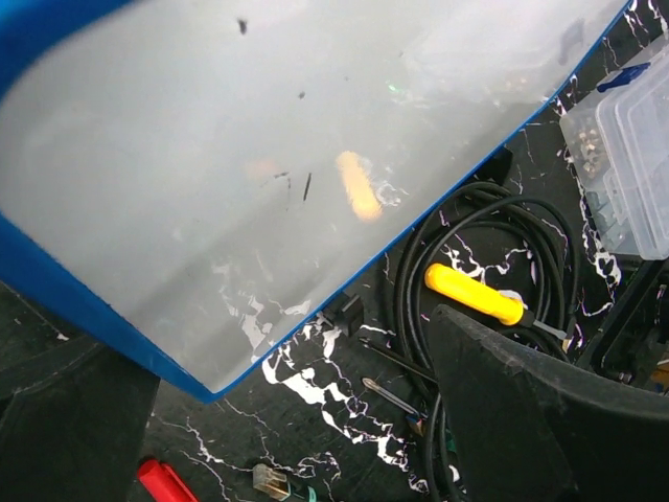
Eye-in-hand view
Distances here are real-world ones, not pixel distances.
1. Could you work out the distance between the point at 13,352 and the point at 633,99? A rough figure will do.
Approximately 41 cm
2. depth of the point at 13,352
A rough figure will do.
Approximately 19 cm
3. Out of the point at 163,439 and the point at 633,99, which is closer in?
The point at 163,439
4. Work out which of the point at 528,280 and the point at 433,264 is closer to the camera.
The point at 433,264
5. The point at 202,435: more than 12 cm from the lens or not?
Yes
